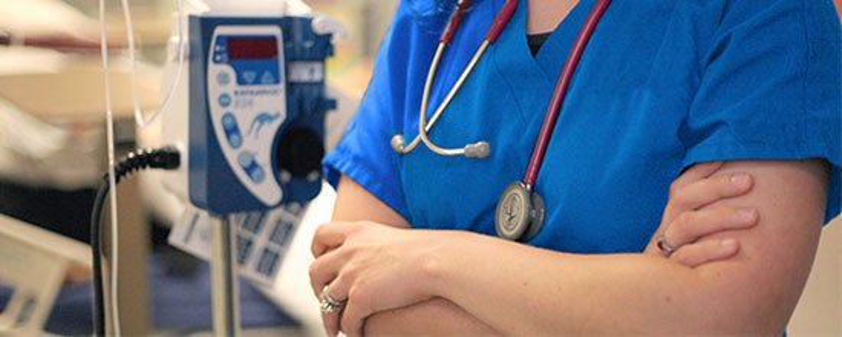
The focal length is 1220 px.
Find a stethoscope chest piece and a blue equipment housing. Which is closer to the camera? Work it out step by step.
Stethoscope chest piece: at (519, 213), depth ≈ 88.2 cm
Blue equipment housing: at (256, 111), depth ≈ 117.4 cm
Depths: 88.2 < 117.4
Answer: stethoscope chest piece
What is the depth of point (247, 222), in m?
1.34
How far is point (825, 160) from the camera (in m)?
0.81
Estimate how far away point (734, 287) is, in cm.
79.1
